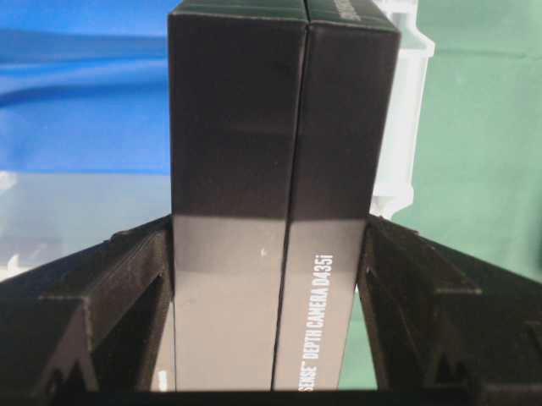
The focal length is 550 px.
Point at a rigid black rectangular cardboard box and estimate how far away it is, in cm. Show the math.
Pixel: (279, 169)
Endpoints: (172, 195), (371, 195)
Size in the image = 371 − 172 = 199 px
Real size ≈ 5.1 cm
Distance from the camera = focal length × real size / size in the image = 550 × 5.1 / 199 = 14.1 cm
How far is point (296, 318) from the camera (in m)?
0.158
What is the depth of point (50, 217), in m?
0.450
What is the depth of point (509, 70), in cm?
42.3
